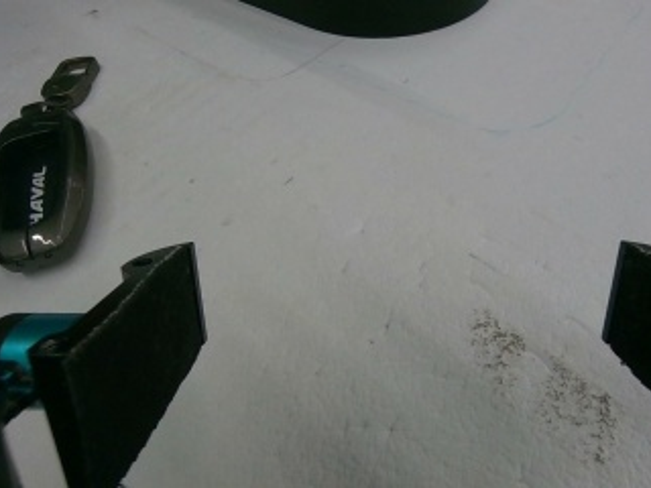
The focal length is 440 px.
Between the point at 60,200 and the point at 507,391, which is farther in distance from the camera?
the point at 60,200

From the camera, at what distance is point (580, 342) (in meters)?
0.14

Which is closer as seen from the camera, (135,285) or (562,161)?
(135,285)

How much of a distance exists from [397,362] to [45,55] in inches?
11.17

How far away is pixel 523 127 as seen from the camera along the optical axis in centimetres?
19.9

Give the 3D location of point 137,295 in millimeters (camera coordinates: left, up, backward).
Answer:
(30, -8, -73)

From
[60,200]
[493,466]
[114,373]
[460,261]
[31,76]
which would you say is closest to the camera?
[114,373]

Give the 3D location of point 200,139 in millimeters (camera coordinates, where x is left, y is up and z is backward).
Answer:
(60, 51, -218)

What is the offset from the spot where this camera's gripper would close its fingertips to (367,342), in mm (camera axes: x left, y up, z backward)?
(2, -27, -36)

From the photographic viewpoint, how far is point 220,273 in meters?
0.17

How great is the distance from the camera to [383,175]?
0.19 m

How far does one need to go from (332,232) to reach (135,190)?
9.3 centimetres

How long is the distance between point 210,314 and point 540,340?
0.371 ft

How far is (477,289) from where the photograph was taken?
0.15 m

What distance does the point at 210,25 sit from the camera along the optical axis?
0.28 meters

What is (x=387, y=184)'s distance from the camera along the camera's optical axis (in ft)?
0.62

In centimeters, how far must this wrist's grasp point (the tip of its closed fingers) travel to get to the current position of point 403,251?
5.7

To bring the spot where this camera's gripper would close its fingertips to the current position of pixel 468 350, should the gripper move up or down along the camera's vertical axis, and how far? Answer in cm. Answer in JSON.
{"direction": "down", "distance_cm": 2.8}

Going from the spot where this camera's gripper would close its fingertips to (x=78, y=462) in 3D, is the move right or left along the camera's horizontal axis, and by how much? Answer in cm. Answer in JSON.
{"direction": "left", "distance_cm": 4.9}

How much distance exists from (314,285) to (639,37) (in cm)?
23.0

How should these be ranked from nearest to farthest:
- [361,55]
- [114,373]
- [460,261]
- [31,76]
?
[114,373] → [460,261] → [361,55] → [31,76]

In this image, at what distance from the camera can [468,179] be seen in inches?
7.23

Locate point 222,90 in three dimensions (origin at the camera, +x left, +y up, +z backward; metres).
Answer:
(0.054, 0.082, -0.240)

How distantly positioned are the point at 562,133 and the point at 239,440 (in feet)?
0.60

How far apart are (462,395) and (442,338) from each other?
19 mm

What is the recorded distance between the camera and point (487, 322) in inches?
5.75
